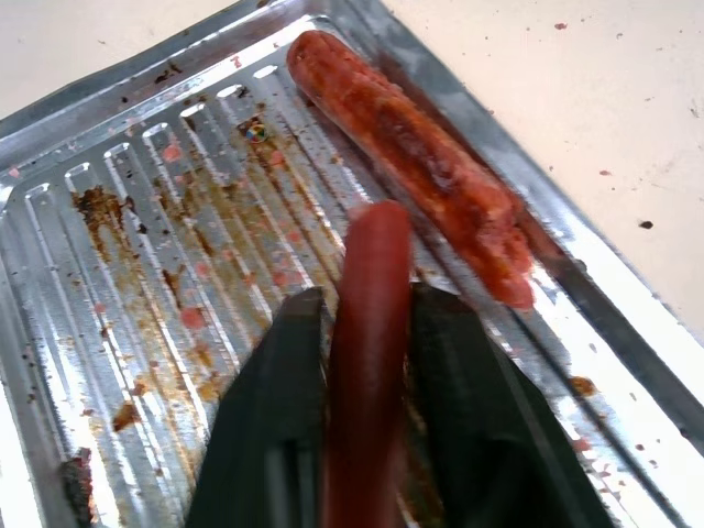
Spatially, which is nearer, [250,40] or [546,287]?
[546,287]

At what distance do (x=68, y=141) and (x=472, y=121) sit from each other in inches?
4.63

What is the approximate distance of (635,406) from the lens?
0.092 m

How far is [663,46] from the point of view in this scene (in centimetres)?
12.2

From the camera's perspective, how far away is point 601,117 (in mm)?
119

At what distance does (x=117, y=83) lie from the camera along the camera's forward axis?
0.131 meters

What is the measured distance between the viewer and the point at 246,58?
0.449ft

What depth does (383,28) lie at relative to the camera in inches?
4.97

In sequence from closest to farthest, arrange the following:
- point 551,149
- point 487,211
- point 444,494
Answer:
point 444,494
point 487,211
point 551,149

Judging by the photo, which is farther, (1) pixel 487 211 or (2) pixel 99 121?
(2) pixel 99 121

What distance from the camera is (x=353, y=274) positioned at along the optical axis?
0.093 metres

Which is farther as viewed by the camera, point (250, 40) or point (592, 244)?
point (250, 40)

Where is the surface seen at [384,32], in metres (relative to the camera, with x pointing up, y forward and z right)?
(0.068, 0.126, 0.012)

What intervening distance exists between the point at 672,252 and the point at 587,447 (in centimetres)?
5.2

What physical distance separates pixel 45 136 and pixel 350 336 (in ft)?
0.368

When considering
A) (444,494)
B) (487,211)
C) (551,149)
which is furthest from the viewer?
(551,149)

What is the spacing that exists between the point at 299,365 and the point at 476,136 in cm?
7.5

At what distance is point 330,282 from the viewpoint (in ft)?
0.359

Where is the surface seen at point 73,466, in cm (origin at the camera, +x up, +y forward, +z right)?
(-4.9, 10.3, -6.5)

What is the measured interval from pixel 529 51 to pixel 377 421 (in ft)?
0.381

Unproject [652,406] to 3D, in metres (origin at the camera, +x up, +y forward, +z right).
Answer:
(-0.031, 0.092, 0.066)

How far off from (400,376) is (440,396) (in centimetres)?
2.3

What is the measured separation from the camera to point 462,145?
109mm
